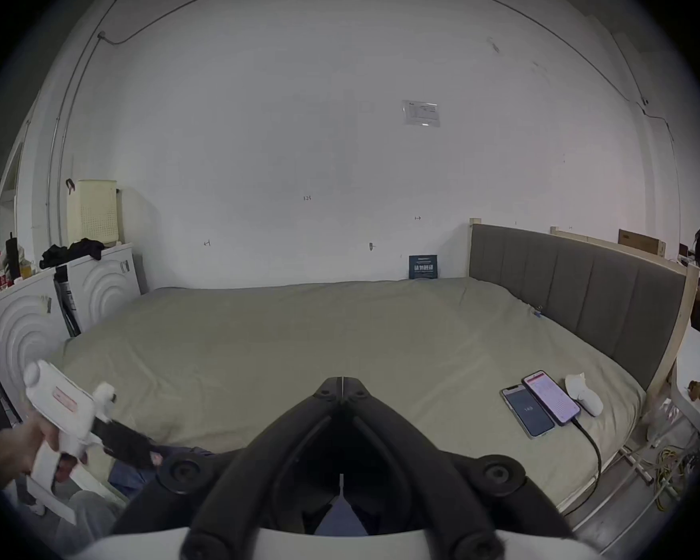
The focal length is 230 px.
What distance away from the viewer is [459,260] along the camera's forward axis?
1.289 m

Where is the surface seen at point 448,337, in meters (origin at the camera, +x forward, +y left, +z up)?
(0.609, -0.287, -0.167)

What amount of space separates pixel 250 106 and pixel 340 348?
1367 millimetres

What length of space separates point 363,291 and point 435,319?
15.79 inches

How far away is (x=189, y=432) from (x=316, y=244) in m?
1.054

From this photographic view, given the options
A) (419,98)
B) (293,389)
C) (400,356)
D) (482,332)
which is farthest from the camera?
(419,98)

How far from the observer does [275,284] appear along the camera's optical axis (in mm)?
1263

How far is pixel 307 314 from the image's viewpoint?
2.694 ft

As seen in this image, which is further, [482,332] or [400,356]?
[482,332]

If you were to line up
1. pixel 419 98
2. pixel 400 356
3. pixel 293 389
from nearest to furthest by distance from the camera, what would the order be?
1. pixel 293 389
2. pixel 400 356
3. pixel 419 98

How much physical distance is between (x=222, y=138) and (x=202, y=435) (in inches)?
55.63

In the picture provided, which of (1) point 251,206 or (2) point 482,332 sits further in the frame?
(1) point 251,206

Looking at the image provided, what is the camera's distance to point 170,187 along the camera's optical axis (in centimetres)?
106.7

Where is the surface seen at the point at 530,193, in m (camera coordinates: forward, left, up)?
(1.186, -1.265, 0.601)

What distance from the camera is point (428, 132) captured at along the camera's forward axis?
108.1cm

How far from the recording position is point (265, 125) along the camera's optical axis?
1.026m

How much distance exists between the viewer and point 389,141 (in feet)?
3.584

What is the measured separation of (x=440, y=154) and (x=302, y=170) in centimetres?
79.2

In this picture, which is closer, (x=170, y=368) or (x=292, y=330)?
(x=170, y=368)

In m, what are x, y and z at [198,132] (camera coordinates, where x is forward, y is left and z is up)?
(0.991, 0.922, 0.909)

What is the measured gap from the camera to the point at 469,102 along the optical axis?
101.8 cm

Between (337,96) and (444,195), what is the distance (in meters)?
0.838

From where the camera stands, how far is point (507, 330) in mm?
585
